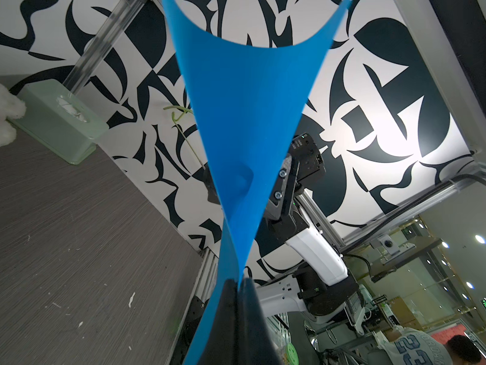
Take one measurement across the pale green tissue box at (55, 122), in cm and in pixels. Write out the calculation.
Real span ≈ 15.6 cm
Opposite edges: (41, 143), (75, 95)
Span in the image = √((75 - 41)² + (143 - 95)²) = 59 px
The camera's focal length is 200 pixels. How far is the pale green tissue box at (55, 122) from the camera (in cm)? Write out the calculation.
Depth = focal length · real span / span in the image = 200 · 15.6 / 59 = 52.9 cm
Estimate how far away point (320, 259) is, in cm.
38.1
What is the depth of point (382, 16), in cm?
56.6
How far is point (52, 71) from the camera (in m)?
0.617
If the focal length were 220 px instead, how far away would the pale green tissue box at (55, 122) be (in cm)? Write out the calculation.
Depth = focal length · real span / span in the image = 220 · 15.6 / 59 = 58.2 cm
